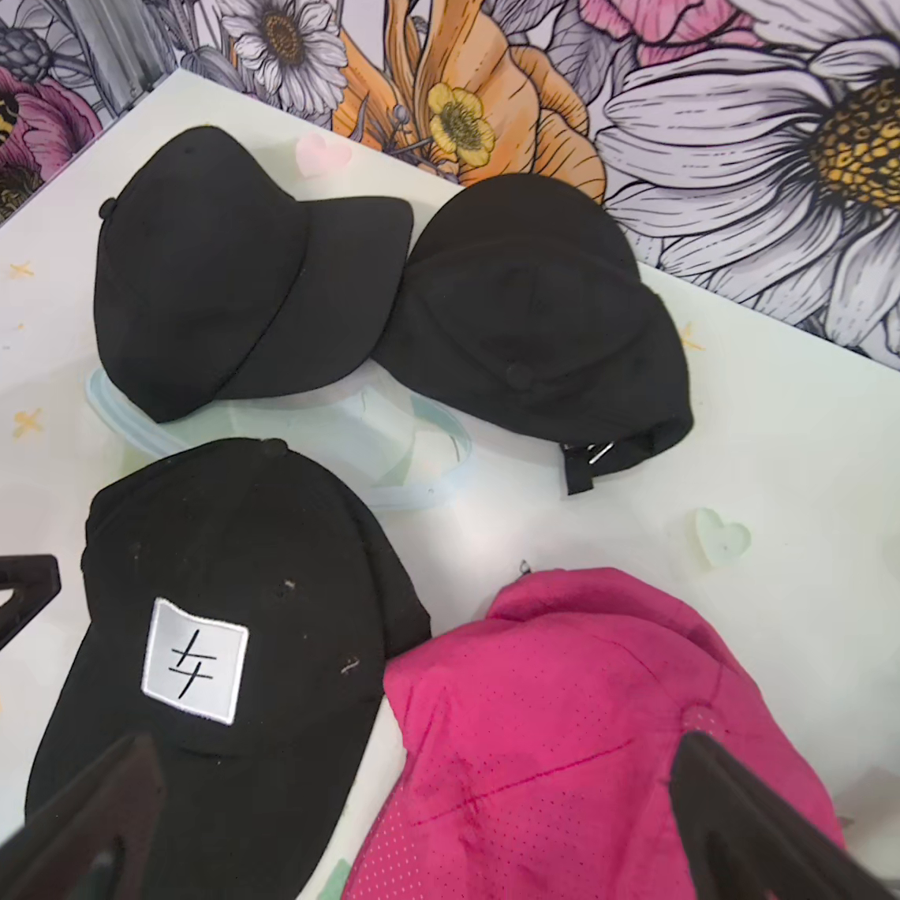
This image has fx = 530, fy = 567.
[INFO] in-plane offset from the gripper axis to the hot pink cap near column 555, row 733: right 61 mm and down 122 mm
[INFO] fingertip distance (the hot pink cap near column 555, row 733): 166 mm
